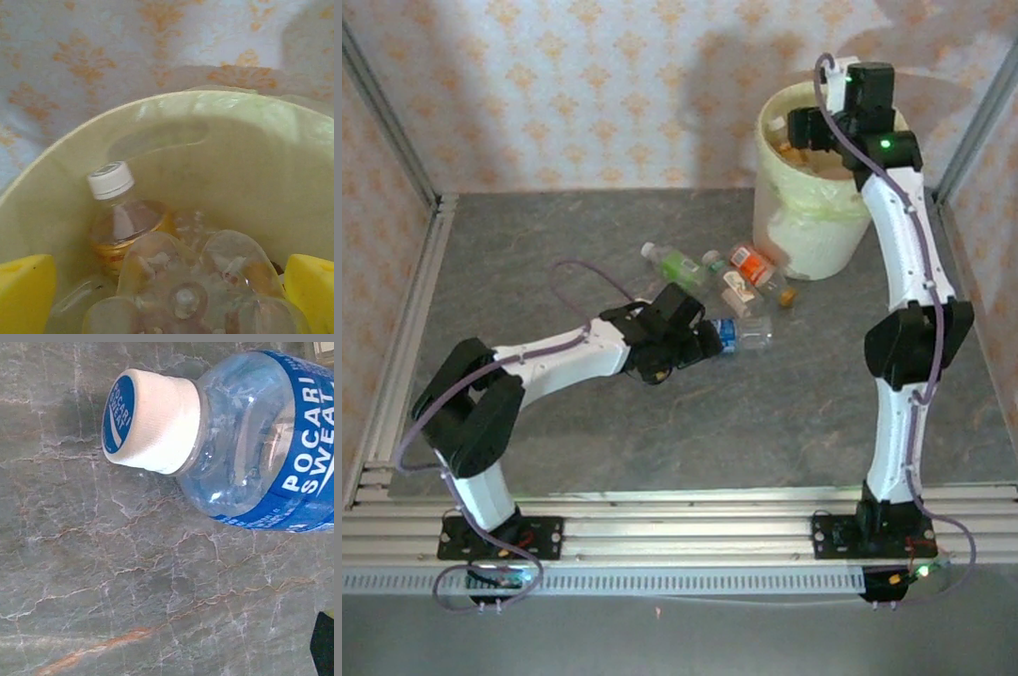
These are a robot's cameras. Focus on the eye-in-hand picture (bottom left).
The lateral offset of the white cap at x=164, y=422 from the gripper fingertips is 0.010m to the right.
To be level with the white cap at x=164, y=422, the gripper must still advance 0.035m.
